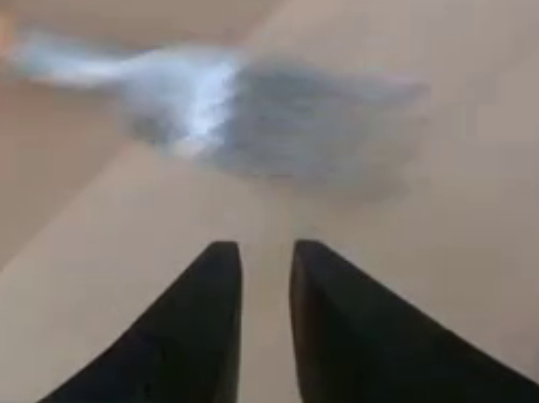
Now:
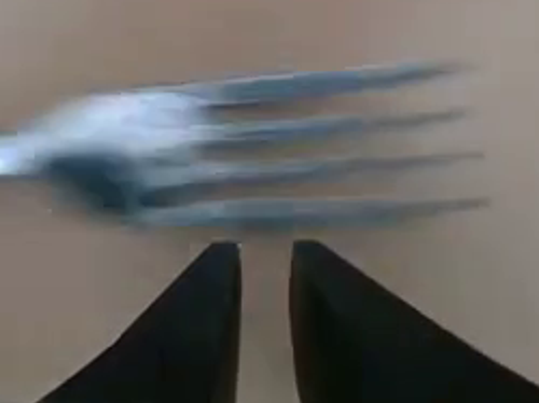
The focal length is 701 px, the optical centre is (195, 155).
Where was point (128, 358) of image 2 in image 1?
on the gripper
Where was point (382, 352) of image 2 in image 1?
on the gripper
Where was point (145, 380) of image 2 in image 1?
on the gripper
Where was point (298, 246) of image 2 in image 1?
on the gripper
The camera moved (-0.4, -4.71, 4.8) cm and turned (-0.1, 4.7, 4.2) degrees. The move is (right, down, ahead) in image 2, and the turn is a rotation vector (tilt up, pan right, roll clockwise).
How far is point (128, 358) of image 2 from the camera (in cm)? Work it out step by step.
Same point in image 1: it moves with the camera, so can't triangulate
Estimated depth ≈ 6.8 cm
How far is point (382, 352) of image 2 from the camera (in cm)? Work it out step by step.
Same point in image 1: it moves with the camera, so can't triangulate
Estimated depth ≈ 7.1 cm
